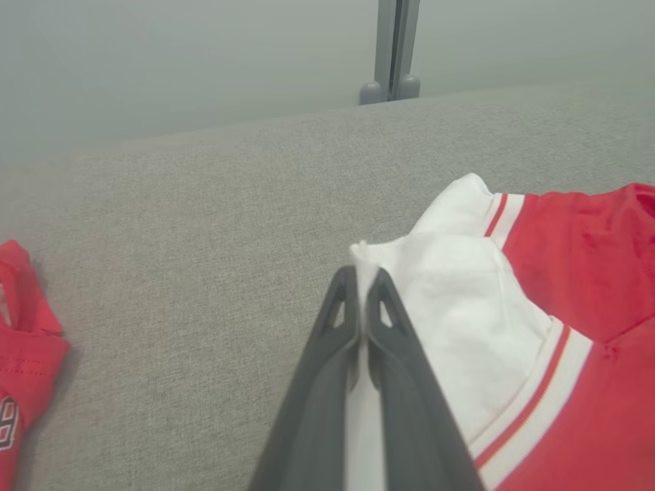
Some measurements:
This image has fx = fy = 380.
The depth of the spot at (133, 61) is 57.2 centimeters.
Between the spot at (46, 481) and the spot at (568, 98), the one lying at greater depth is the spot at (568, 98).
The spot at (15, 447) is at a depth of 17.0 centimeters.
